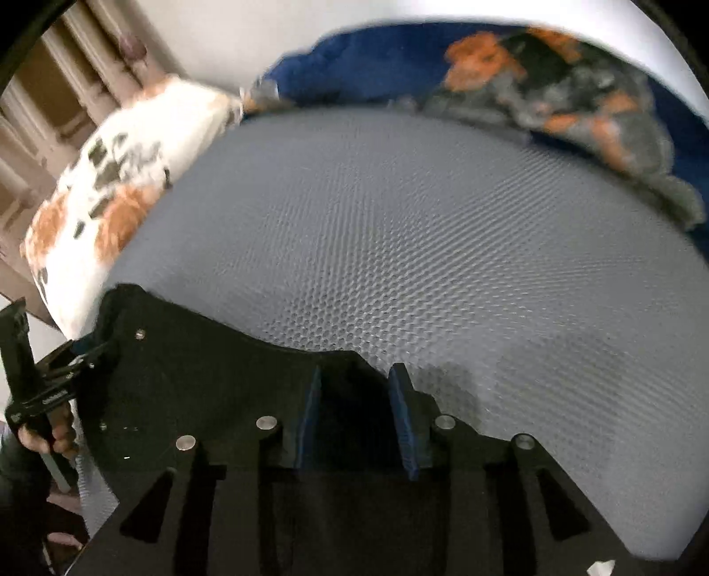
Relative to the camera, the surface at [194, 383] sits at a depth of 0.167 metres.
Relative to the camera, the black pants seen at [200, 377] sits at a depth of 0.167 metres.
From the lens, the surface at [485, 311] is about 0.152 metres away.
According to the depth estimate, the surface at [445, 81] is 0.175 metres from the camera.
